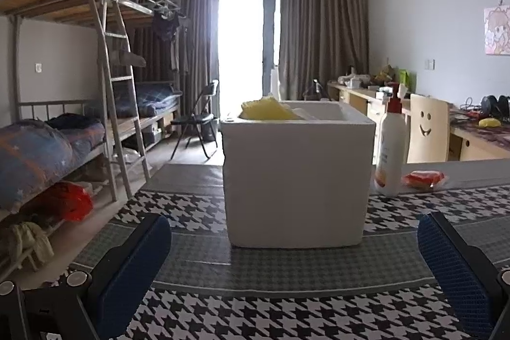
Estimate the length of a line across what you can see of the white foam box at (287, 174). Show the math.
Real size ≈ 16.3 cm
Endpoints: (223, 174), (371, 174)
Size in pixels = 371 - 223 = 148 px
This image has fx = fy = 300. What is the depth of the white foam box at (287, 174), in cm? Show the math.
Depth = focal length * real size / size in pixels = 300 * 16.3 / 148 = 33.0 cm
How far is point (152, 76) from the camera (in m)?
3.579
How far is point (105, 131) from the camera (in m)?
1.701
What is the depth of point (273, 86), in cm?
388.4
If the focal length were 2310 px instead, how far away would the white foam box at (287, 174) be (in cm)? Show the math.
Depth = focal length * real size / size in pixels = 2310 * 16.3 / 148 = 254.4 cm
